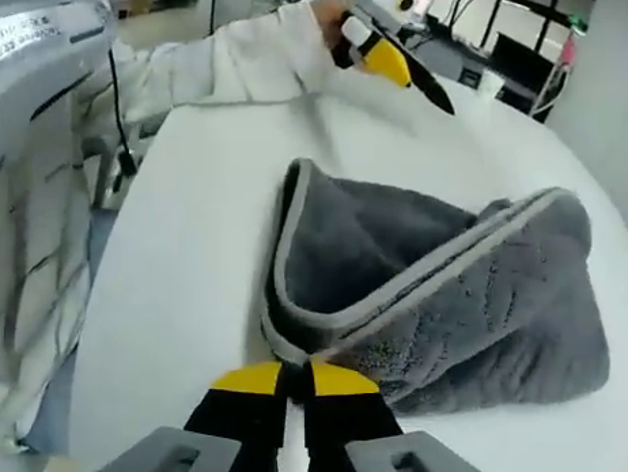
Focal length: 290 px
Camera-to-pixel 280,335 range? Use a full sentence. Looking through the camera, pixel 280,335 is about 135 mm away.
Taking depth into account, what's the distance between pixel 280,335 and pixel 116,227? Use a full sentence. The 3D distance between pixel 280,335 and pixel 116,227 comes to 138 mm.
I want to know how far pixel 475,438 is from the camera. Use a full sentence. Looking through the camera, pixel 475,438 is about 125 mm away.
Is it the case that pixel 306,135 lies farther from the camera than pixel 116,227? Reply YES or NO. YES.
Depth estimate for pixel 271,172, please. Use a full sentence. The camera is separated from pixel 271,172 by 235 mm.
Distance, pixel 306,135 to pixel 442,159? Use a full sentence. As the crow flies, pixel 306,135 to pixel 442,159 is 171 mm.
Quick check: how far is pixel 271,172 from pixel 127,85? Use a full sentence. Pixel 127,85 lies at a distance from pixel 271,172 of about 225 mm.
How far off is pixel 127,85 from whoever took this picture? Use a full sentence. Pixel 127,85 sits 254 mm from the camera.
